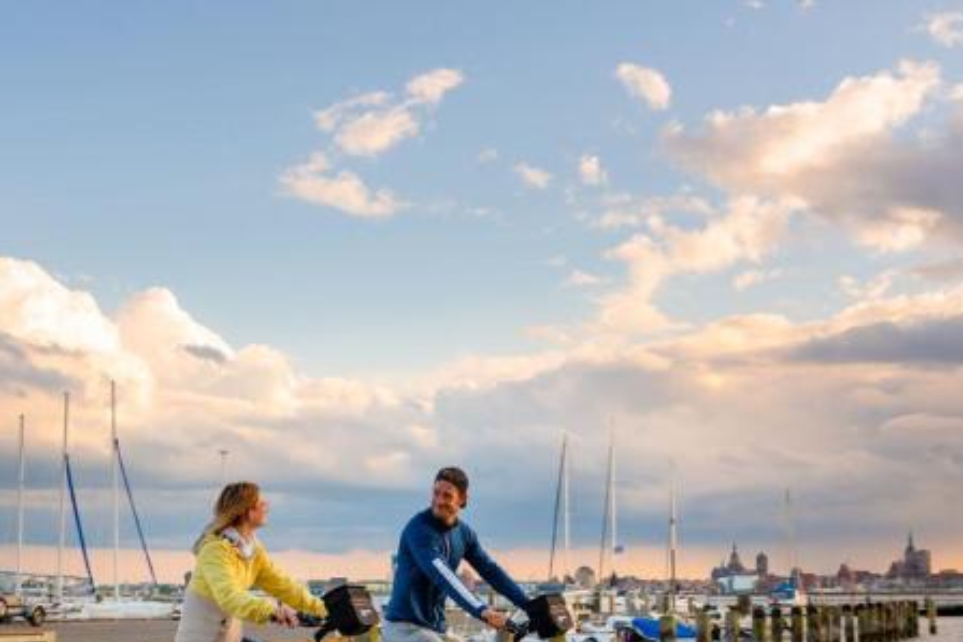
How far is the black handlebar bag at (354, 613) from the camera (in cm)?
727.7
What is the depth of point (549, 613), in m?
7.859
